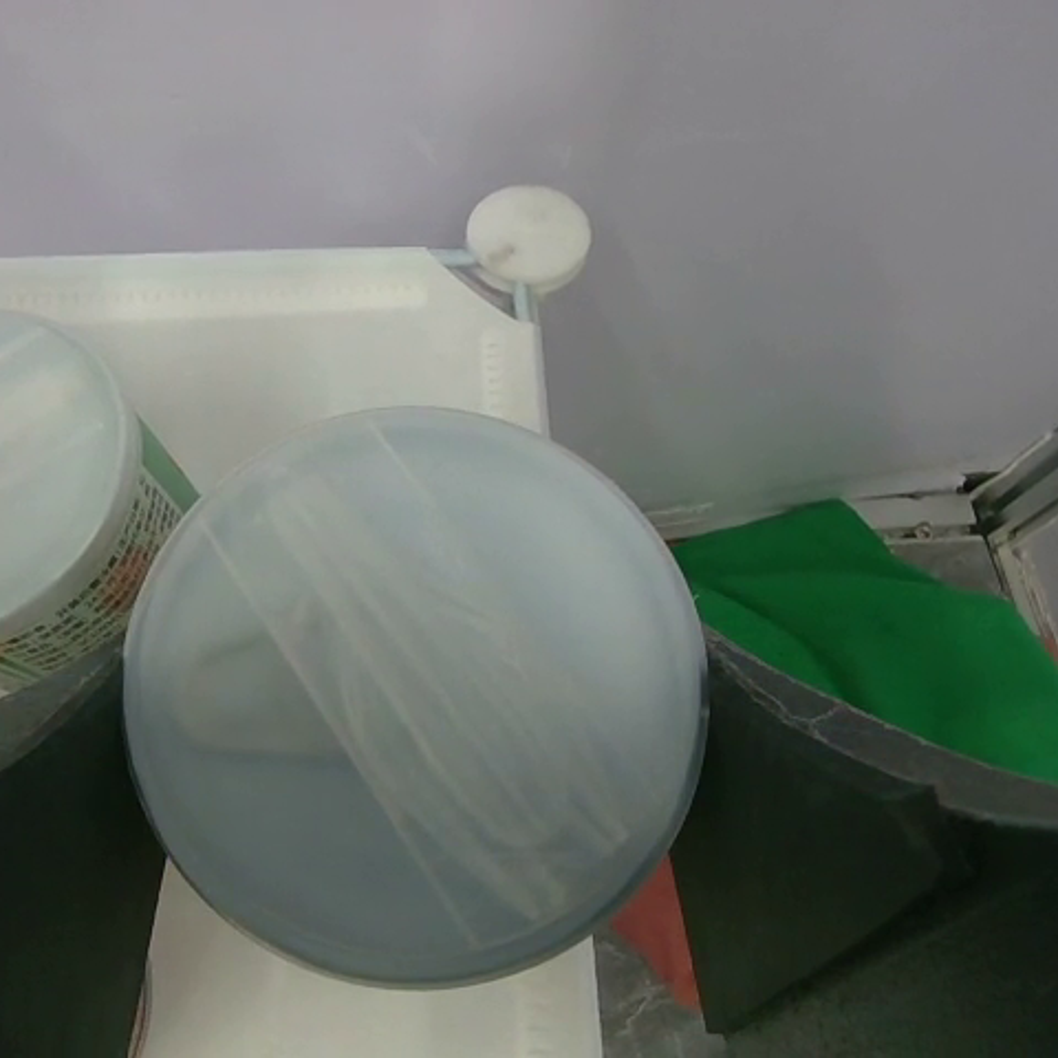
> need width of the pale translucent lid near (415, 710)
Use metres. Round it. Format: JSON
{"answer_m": 0.07}
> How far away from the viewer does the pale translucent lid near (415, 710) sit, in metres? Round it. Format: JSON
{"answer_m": 0.11}
